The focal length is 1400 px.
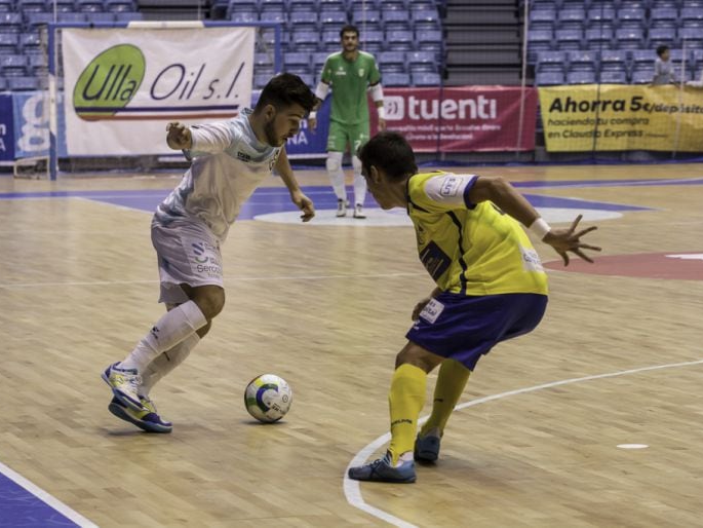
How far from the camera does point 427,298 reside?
609 centimetres

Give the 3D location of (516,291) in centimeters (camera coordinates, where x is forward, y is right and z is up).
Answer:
(578, 68, -11)

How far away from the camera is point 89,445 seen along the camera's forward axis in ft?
20.7

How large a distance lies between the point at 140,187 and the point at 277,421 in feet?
52.5

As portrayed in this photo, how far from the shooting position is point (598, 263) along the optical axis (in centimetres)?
1313

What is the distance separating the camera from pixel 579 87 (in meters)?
26.8

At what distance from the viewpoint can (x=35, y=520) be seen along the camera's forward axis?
5.05 meters

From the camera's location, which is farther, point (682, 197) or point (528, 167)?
point (528, 167)

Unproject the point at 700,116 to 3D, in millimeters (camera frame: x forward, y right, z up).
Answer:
(27529, 6857, 2894)

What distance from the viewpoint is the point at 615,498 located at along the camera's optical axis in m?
5.38

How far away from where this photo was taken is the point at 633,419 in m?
6.81

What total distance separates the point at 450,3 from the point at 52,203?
1401 centimetres

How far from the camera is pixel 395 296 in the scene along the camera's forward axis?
11101 millimetres

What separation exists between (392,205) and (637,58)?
24542 millimetres

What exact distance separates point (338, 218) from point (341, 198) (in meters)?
0.26

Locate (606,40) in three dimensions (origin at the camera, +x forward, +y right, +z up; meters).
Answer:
(30.06, 5.46, 4.79)

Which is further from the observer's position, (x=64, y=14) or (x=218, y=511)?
(x=64, y=14)

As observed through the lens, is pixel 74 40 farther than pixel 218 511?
Yes

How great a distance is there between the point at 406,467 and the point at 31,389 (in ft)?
9.08

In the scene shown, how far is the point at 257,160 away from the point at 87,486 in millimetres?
1844

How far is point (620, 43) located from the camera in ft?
99.0

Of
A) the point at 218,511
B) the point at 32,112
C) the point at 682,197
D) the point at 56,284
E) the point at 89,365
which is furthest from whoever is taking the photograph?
the point at 32,112

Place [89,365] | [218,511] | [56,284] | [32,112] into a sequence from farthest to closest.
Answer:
[32,112] → [56,284] → [89,365] → [218,511]
